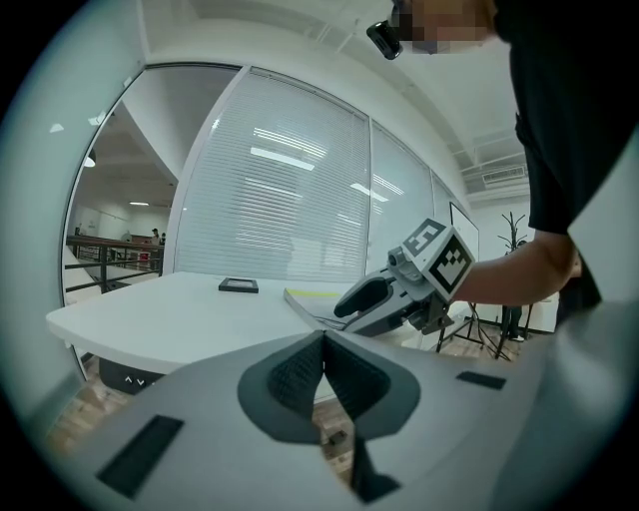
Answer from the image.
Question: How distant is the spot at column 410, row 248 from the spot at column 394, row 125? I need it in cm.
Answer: 189.0 cm

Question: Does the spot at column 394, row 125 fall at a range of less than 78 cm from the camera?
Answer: no

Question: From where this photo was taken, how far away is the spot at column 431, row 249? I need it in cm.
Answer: 14.2 cm

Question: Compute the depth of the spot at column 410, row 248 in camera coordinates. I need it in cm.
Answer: 17.9 cm

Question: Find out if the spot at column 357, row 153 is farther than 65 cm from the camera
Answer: yes

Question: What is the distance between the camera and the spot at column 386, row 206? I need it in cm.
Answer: 110.5 cm

